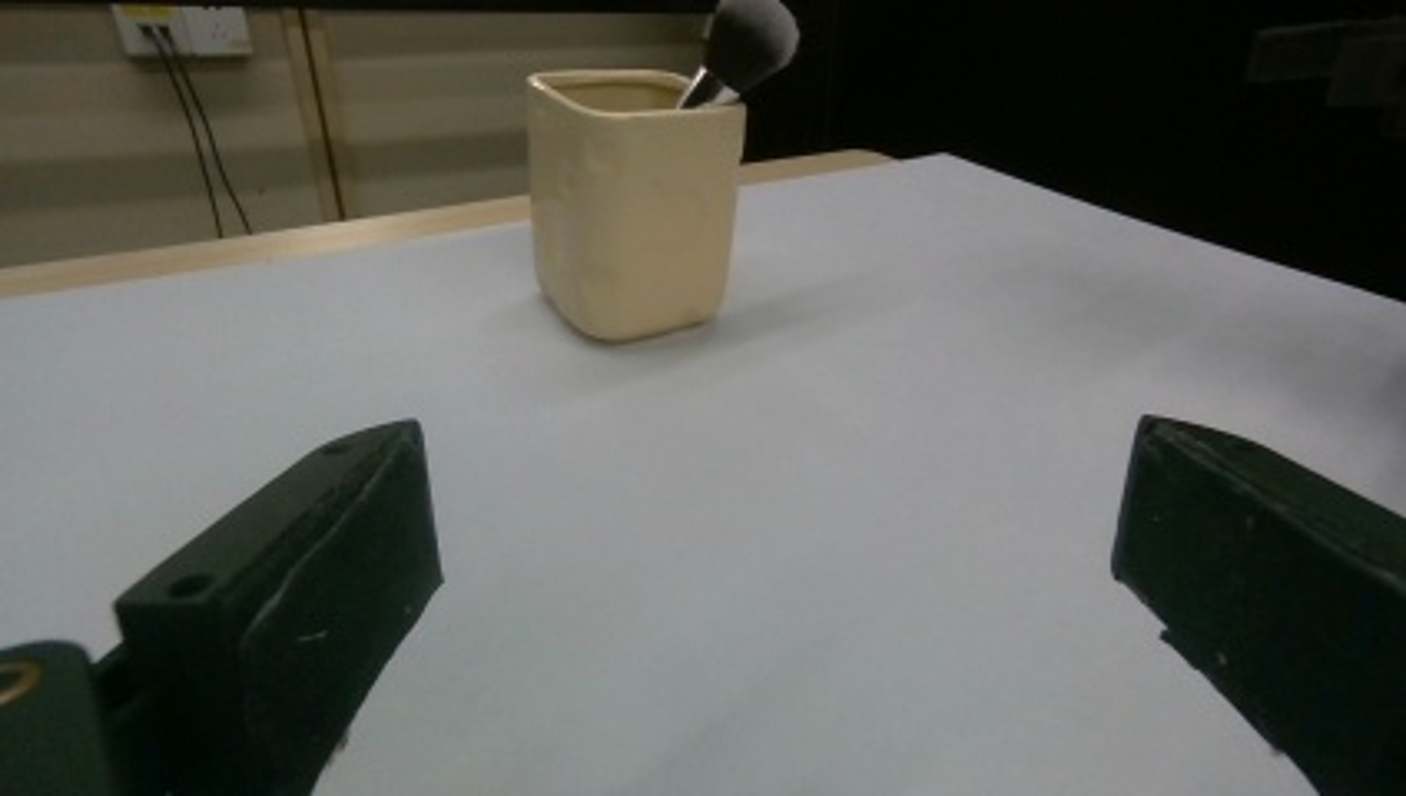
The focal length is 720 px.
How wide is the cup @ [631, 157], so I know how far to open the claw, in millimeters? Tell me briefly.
The real width of the cup @ [631, 157] is roughly 95 millimeters.
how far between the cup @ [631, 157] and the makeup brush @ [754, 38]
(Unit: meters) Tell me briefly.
The distance of the cup @ [631, 157] from the makeup brush @ [754, 38] is about 0.072 meters.
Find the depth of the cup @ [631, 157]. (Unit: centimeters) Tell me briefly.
The cup @ [631, 157] is at a depth of 29.3 centimeters.
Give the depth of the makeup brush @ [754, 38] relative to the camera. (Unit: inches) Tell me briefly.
The makeup brush @ [754, 38] is at a depth of 11.7 inches.
